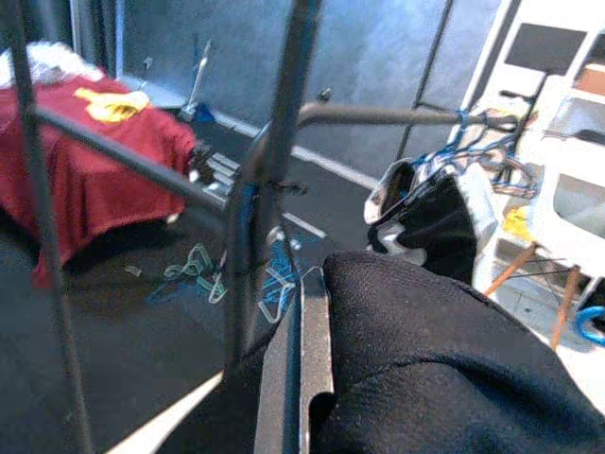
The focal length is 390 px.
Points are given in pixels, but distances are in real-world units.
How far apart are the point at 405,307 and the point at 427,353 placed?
1.3 cm

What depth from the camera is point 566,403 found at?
78mm

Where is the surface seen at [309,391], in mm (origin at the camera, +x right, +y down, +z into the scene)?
(1, 31, 72)

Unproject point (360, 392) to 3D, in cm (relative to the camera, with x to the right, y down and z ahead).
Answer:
(1.0, 3.2, 7.3)

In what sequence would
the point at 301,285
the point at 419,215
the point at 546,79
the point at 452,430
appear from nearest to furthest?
1. the point at 452,430
2. the point at 301,285
3. the point at 419,215
4. the point at 546,79

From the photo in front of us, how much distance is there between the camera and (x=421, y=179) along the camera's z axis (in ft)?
2.252

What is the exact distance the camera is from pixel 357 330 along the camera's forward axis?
0.080 metres

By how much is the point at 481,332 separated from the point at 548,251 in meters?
1.786

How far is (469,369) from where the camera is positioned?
79 millimetres

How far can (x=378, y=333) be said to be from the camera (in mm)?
79

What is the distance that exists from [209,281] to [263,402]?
1.467 meters

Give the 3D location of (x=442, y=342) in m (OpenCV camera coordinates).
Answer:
(0.029, 0.024, 0.081)

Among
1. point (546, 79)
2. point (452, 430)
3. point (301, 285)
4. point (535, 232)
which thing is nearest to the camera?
point (452, 430)

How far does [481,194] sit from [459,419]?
686 mm

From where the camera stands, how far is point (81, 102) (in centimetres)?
142.8

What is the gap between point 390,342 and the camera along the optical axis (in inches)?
3.08

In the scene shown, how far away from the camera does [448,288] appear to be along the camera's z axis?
10.6 centimetres

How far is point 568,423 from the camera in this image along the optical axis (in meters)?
0.076

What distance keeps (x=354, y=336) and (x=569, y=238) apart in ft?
6.064

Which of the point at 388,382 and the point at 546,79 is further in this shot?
the point at 546,79

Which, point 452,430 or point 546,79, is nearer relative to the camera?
point 452,430

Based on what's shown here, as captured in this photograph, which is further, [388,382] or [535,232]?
[535,232]

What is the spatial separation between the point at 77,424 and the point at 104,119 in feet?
3.392
